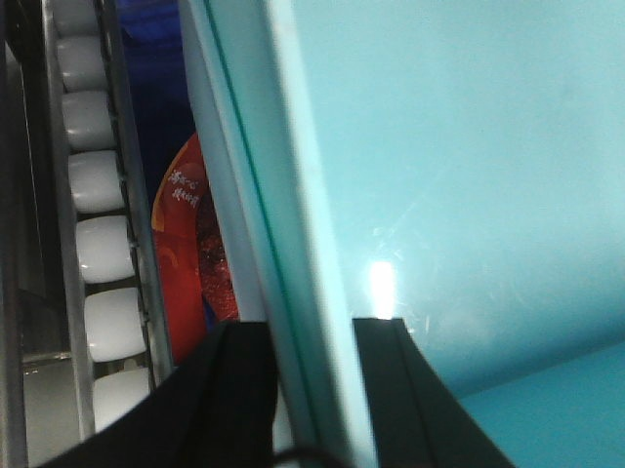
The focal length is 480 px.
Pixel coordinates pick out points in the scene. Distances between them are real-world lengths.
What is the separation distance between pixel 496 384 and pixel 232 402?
17.8 cm

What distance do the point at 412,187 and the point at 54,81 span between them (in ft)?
0.670

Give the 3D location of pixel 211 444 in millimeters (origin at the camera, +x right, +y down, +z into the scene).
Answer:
(-13, 34, 70)

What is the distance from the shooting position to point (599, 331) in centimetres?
23.1

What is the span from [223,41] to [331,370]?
0.076m

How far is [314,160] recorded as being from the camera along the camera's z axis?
8.2 centimetres

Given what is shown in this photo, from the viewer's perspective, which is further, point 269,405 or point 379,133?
point 379,133

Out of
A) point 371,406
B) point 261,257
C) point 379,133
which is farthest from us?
point 379,133

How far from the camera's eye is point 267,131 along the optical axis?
0.307ft

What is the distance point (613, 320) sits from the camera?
0.232 m

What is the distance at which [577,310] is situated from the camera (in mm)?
228

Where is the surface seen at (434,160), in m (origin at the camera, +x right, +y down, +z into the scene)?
(0.057, -0.022, 0.208)

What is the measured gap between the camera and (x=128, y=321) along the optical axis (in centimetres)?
23.2

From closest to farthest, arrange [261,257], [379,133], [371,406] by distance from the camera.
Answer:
[371,406] → [261,257] → [379,133]

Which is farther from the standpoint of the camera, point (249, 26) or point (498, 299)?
point (498, 299)

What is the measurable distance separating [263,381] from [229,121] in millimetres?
61

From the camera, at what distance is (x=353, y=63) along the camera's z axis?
199mm

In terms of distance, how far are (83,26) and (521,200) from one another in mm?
254

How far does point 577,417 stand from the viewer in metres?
0.196

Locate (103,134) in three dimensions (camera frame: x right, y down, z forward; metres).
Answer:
(-0.107, -0.042, 0.262)

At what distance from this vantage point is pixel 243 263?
0.135m

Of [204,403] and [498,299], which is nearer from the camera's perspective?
[204,403]

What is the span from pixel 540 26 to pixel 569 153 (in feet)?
0.197
